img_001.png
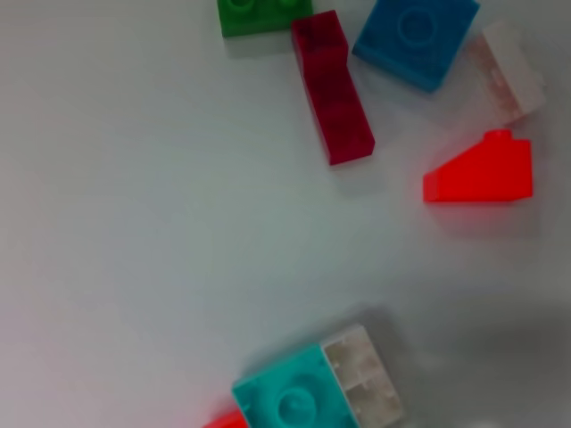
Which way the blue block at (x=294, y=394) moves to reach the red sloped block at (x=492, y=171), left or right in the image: right.
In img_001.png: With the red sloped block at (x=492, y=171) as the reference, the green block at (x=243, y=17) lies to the left in the picture.
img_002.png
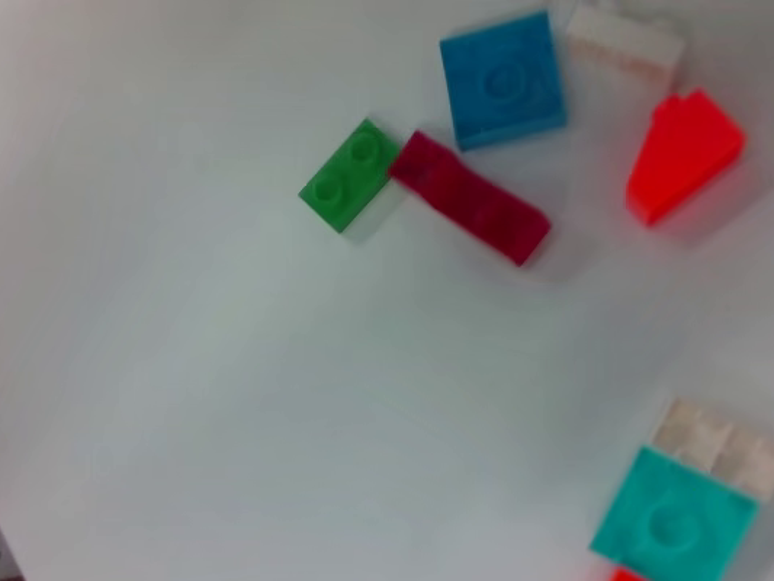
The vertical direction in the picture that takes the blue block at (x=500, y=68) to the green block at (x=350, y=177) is down.
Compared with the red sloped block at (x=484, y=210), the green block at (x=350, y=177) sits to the left in the photo.
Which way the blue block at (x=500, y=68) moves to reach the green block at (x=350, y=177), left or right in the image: left.
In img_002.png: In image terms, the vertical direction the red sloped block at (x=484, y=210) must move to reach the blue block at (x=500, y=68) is up.
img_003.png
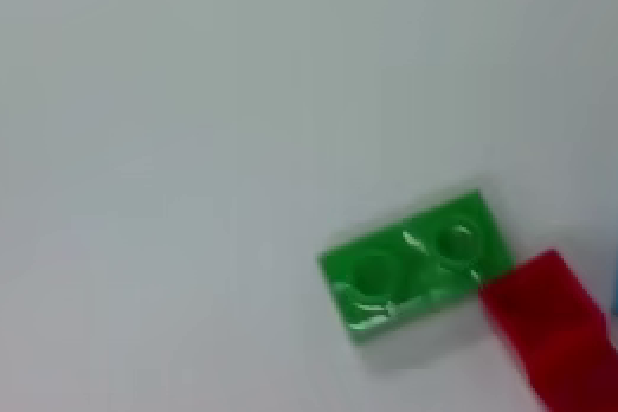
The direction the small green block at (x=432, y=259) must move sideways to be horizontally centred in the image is left.
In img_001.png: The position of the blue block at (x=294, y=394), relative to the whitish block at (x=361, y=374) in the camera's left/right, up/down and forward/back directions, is 2 cm left, 0 cm down and 1 cm back.
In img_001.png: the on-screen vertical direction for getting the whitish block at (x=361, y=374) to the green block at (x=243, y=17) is up
